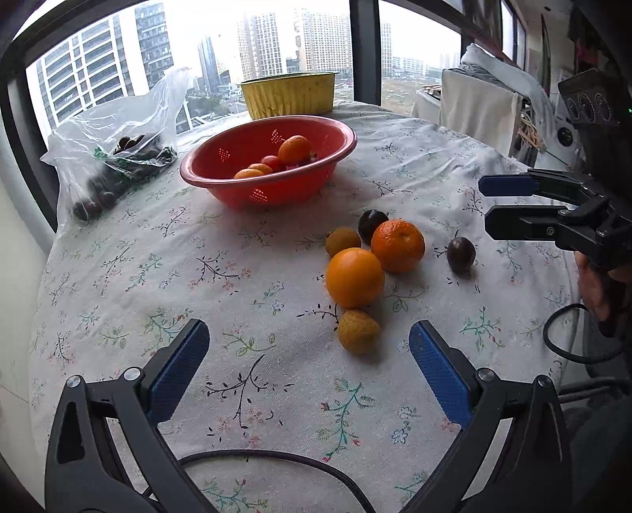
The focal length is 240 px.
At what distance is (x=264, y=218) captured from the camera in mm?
238

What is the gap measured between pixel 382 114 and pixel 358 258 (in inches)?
19.04

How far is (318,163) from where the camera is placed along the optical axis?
18.9cm

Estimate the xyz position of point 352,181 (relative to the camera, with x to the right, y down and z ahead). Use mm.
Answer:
(50, -83, 271)

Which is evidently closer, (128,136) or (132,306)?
(132,306)

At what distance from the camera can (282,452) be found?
0.329 feet

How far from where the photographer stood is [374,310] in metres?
0.160

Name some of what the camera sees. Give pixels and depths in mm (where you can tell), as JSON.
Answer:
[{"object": "red basket", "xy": [221, 180]}, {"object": "yellow tub", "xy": [288, 97], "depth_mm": 423}, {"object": "dimpled tangerine", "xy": [397, 246], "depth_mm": 157}, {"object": "table", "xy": [119, 276], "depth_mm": 197}, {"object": "smooth orange", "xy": [354, 277], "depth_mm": 141}, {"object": "small yellowish fruit", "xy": [358, 330], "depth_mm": 130}]

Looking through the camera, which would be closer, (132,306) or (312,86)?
(132,306)

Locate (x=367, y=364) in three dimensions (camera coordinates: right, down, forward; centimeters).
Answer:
(3.6, 6.8, 13.6)

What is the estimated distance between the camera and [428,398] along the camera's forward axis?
0.114 m

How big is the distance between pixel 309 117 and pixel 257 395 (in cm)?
32.1

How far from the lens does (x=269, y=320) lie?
160mm

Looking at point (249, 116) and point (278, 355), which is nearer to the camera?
point (278, 355)

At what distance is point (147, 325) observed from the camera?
15.8 cm

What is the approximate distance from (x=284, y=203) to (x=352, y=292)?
12.5cm

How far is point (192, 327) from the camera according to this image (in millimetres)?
96

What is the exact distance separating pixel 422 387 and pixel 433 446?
4.0cm
